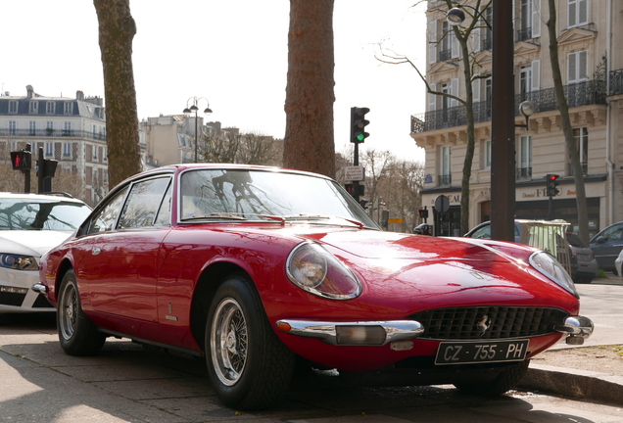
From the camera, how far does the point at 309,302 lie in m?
4.41

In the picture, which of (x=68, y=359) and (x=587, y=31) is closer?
(x=68, y=359)

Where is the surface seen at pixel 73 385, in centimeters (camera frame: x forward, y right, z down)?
(562, -151, 111)

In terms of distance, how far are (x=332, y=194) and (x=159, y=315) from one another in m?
1.55

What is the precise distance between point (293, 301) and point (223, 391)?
0.79 m

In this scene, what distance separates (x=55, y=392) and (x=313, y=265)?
1935 millimetres

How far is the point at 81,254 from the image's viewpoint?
22.9 ft

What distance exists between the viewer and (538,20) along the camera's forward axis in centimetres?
4194

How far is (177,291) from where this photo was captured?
17.6 ft

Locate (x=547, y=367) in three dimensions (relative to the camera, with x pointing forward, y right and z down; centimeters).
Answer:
(601, 160, 106)

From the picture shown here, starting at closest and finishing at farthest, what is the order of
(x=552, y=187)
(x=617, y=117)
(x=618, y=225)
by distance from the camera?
(x=618, y=225) < (x=552, y=187) < (x=617, y=117)

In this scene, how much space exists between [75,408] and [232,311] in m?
1.00

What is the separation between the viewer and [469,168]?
2859cm

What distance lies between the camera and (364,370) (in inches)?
179

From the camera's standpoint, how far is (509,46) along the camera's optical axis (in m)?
7.63

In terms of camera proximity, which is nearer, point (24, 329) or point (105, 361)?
point (105, 361)

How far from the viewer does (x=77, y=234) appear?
24.7ft

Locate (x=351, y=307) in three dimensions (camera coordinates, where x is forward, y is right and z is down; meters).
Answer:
(4.34, 0.20, 0.47)

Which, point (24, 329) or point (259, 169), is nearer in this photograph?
point (259, 169)

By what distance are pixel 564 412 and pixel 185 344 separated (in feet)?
7.53

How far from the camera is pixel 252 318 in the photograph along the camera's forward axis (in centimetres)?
461

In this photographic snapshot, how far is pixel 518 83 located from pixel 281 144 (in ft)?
92.5

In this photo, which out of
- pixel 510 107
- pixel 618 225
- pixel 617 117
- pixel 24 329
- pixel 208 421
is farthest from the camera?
pixel 617 117
